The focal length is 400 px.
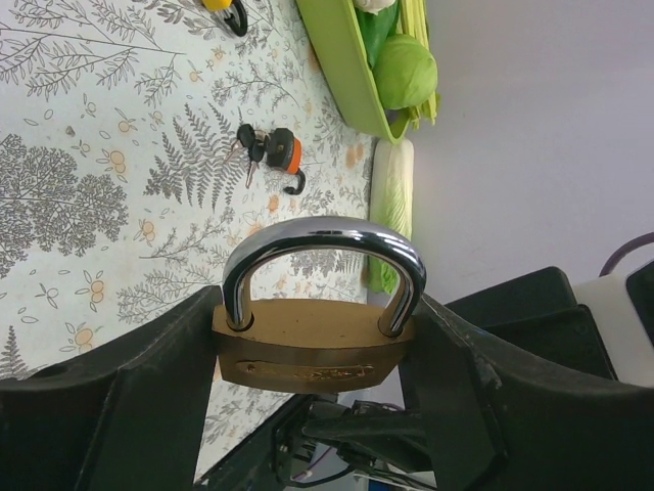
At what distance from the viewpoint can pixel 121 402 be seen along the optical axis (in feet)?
0.238

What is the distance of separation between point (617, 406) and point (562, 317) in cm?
14.9

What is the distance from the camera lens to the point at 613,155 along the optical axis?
2.051 ft

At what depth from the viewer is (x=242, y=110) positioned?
411 mm

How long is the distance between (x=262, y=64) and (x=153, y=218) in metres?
0.214

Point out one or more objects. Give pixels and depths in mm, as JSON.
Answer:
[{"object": "small orange lock", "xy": [268, 152], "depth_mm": 441}, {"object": "brass padlock", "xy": [312, 353], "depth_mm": 131}, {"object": "steel shackle", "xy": [322, 240], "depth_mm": 91}]

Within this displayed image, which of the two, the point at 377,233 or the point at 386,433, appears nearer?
the point at 377,233

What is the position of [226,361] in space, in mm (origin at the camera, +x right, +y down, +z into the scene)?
(-32, 39, 138)

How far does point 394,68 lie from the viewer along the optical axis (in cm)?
50.4

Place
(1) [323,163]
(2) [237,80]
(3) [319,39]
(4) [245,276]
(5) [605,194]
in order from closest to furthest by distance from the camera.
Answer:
(4) [245,276]
(2) [237,80]
(3) [319,39]
(1) [323,163]
(5) [605,194]

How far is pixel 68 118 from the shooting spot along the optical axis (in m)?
0.260

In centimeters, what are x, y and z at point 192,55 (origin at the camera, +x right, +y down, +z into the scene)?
(-11.0, -16.8, 34.5)

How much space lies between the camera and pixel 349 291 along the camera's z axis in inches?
28.77

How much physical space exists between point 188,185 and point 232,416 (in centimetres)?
26.7

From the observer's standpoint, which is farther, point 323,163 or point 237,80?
point 323,163

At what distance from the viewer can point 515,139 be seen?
683mm

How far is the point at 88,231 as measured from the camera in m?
0.280

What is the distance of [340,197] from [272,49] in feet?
0.858
